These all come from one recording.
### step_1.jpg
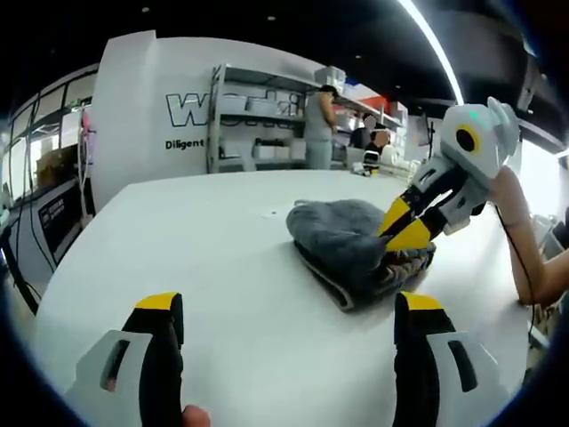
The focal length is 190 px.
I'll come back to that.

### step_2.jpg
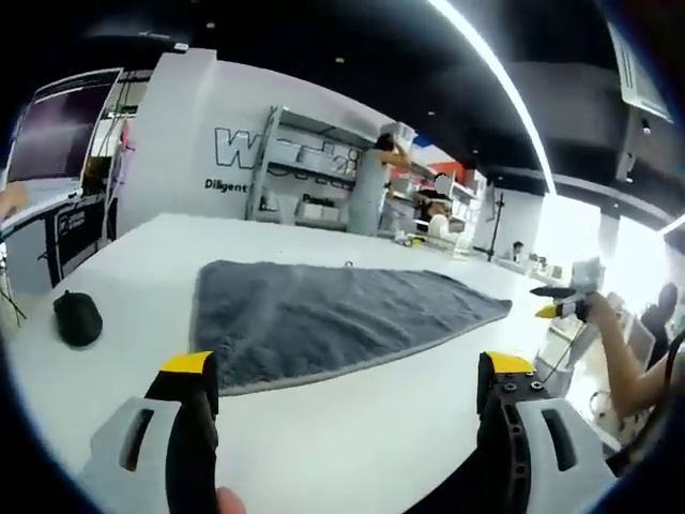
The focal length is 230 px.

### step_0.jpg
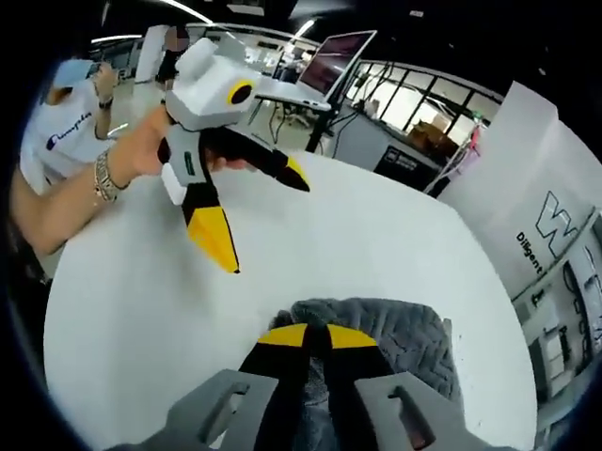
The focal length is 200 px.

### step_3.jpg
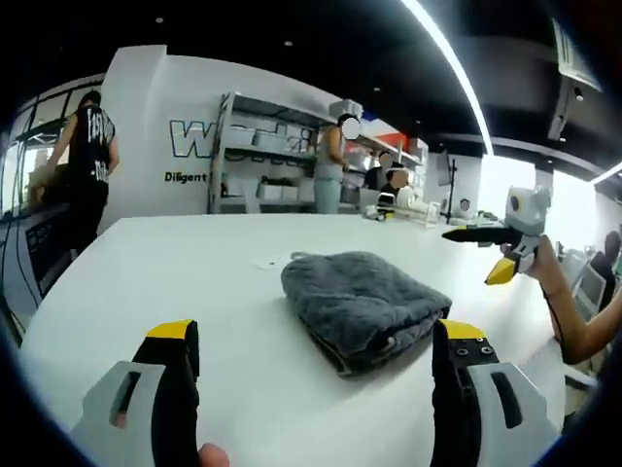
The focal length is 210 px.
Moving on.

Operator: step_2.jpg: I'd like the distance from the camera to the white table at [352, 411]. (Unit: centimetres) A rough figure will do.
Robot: 16 cm
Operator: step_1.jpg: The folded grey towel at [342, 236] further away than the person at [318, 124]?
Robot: no
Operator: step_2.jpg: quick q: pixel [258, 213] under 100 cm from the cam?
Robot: no
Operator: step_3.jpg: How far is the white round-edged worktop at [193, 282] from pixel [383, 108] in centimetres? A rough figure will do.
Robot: 426 cm
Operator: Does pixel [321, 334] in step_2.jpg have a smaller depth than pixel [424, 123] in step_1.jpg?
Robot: yes
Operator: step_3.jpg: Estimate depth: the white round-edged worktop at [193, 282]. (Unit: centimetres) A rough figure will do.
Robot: 29 cm
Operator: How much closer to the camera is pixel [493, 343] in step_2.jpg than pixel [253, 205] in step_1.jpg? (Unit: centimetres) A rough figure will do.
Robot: 16 cm
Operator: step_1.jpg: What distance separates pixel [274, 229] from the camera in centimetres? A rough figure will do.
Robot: 35 cm
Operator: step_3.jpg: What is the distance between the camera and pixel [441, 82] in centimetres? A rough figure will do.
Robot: 200 cm
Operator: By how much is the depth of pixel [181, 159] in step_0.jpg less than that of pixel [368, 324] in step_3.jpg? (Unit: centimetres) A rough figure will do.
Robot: 3 cm
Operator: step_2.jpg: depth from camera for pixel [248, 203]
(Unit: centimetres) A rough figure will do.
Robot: 249 cm
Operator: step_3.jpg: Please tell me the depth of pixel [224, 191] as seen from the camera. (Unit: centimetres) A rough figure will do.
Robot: 216 cm
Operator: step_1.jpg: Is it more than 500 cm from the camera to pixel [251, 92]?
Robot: no
